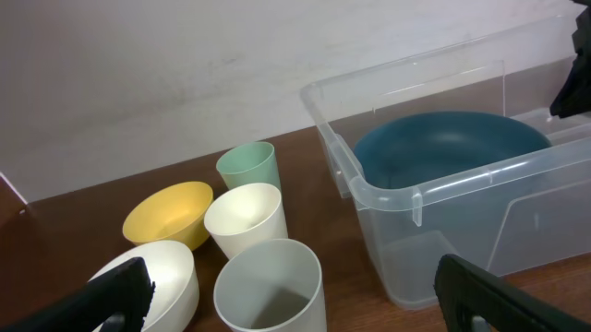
Q: Which way should the camera pan to push the white bowl located at (167, 254) out of the frame as quickly as possible: left or right?
A: Right.
Q: If only the mint cup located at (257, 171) can be moved, which way, left or right, should it go in the camera image to line up with the gripper?
A: Right.
Q: Suppose the mint cup were carried across to the other side of the gripper. Would the gripper then be to the right of it, as the camera sees it?
A: No.
Q: To shove the white bowl located at (167, 254) toward the middle of the image, which side of it do you press on, left or right?
A: Left.
